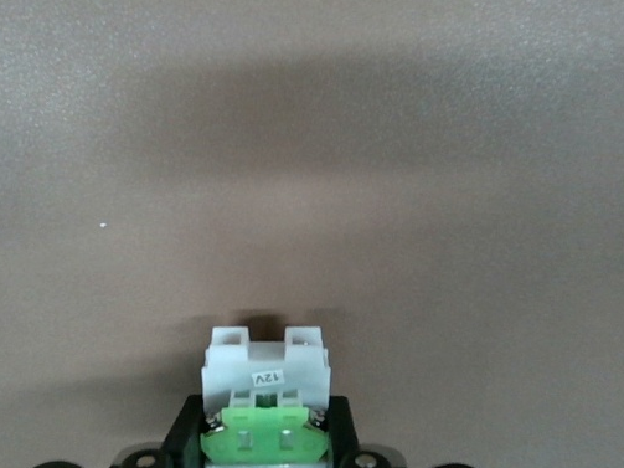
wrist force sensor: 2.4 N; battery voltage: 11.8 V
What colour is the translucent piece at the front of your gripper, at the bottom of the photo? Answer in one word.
Green
depth from camera for the spot at pixel 572,51
Tell me briefly.
About 15 cm.
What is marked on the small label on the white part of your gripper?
The label reads 12V, and it appears upside down.
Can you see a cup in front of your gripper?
No, there's no cup.
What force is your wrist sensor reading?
2.4 N
